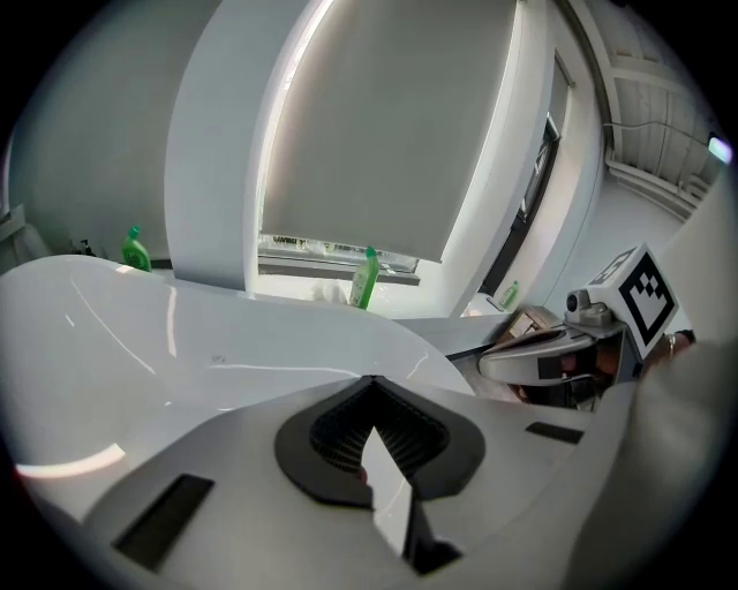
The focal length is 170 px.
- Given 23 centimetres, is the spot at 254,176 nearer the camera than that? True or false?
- False.
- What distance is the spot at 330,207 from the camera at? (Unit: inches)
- 20.2 inches.
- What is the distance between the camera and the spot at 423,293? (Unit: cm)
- 91.4 centimetres.
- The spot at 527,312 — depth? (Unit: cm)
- 98.8 centimetres.
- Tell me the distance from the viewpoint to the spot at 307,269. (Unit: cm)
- 71.2 centimetres.
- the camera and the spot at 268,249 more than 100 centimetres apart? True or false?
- False.
